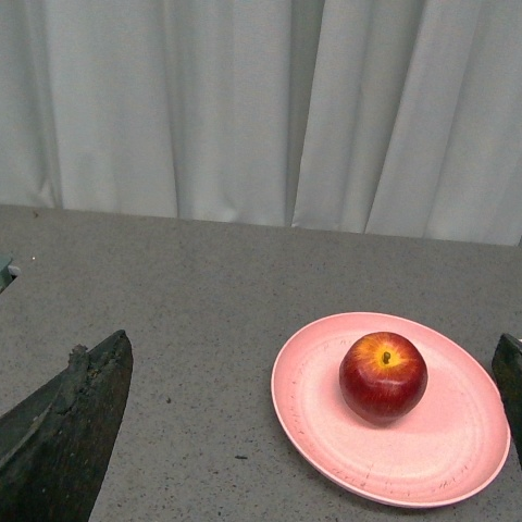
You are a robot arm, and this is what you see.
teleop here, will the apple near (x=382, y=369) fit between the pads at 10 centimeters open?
yep

